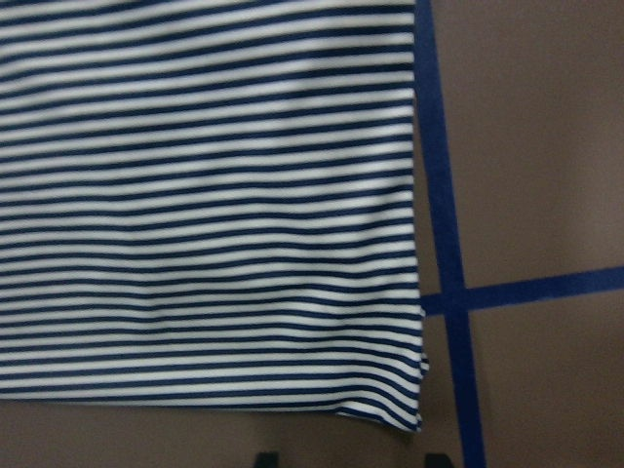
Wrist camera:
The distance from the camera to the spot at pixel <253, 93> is 177 millimetres.
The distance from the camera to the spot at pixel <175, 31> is 176 millimetres.
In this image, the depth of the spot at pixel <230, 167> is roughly 186 millimetres.
